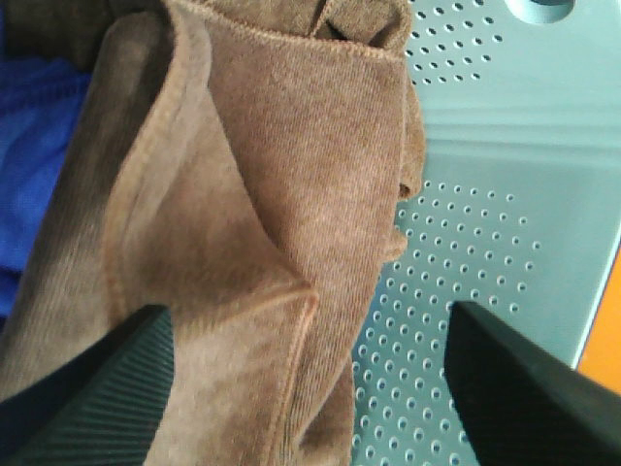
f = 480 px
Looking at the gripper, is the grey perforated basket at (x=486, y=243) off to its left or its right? Confirmed: right.
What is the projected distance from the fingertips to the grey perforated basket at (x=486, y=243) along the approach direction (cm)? Around 12.1 centimeters to go.
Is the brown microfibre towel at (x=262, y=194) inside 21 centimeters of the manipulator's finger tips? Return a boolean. true
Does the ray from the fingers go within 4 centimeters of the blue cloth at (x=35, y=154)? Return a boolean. false
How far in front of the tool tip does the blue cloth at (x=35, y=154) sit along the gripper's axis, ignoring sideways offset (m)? Close to 0.046 meters.
